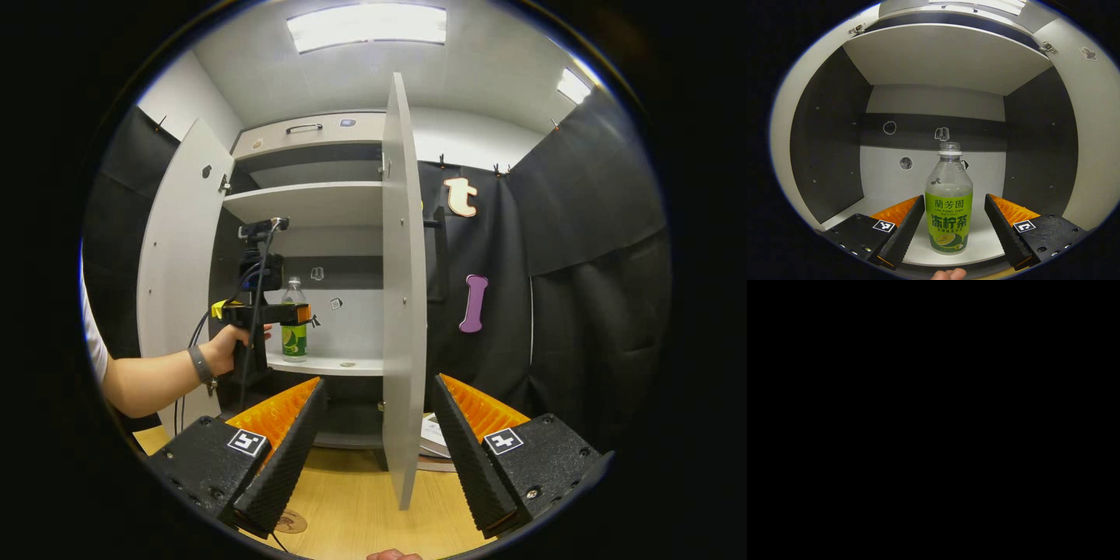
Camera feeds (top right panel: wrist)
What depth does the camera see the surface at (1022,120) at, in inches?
11.1
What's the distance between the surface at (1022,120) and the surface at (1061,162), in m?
0.183
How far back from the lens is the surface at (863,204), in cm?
30.2
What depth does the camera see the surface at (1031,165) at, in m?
0.234
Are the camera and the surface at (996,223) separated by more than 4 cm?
yes
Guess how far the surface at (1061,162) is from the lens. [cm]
13.9
